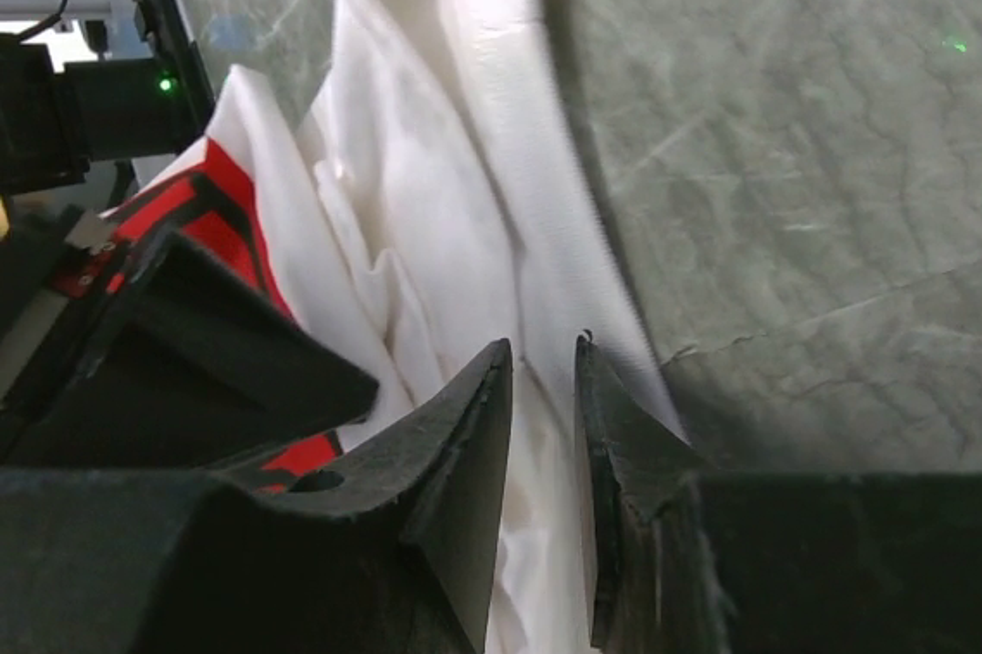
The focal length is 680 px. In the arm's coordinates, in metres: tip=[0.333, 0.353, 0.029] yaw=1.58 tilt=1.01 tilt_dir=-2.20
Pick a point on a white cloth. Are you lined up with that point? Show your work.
White cloth: at (432, 228)
Going straight down, the gripper lands at: (571, 346)
Offset right in the picture ≈ -0.057 m
Offset up in the picture ≈ 0.016 m
Picture right, in the arm's axes = (cos(yaw), sin(yaw)) = (cos(1.58), sin(1.58)) = (-0.009, 1.000)
Picture up, in the arm's axes = (-sin(yaw), cos(yaw)) = (-1.000, -0.009)
Move = offset right × picture right + offset up × picture up = -0.057 × (-0.009, 1.000) + 0.016 × (-1.000, -0.009) = (-0.015, -0.057) m
New position = tip + move = (0.333, 0.353) + (-0.015, -0.057) = (0.318, 0.296) m
Distance to move = √((-0.015)² + (-0.057)²) = 0.059 m
Lined up (within 0.02 m)? 0.059 ≥ 0.02, so no
